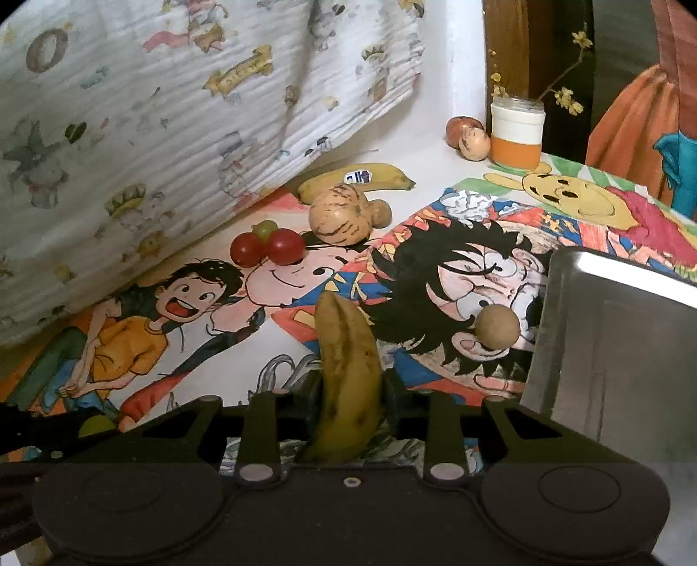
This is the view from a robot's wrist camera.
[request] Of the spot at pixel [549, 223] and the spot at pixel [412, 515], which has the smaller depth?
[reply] spot at pixel [412, 515]
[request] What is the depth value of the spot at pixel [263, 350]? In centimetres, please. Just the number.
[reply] 19.5
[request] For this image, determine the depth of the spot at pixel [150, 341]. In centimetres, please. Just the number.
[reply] 20.8
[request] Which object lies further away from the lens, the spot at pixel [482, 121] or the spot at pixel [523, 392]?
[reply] spot at pixel [482, 121]
